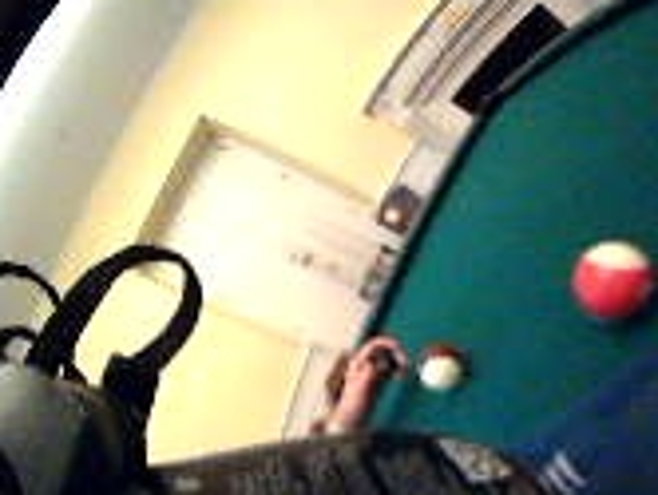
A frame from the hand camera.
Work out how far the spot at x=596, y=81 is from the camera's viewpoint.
40 cm.

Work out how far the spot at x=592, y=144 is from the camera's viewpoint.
33 cm.

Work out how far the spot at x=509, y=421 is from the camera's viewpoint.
23 cm.

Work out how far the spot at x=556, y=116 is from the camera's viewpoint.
48 cm.

